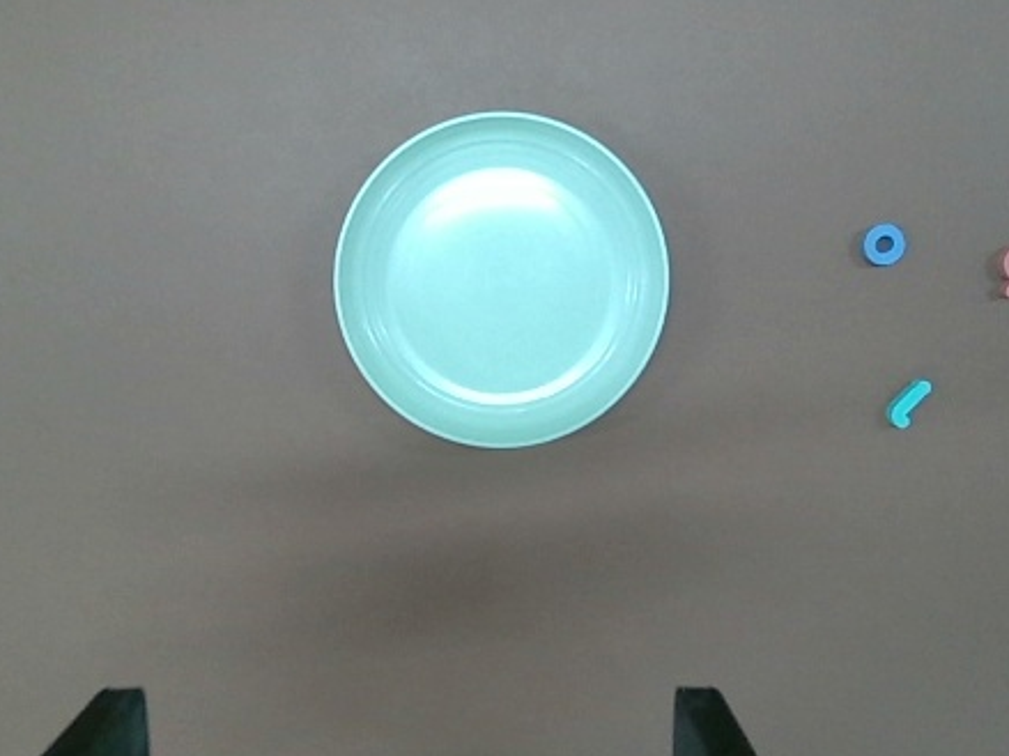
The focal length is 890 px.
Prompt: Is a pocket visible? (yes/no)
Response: no

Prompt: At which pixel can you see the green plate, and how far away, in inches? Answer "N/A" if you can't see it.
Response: (502,279), 21 inches

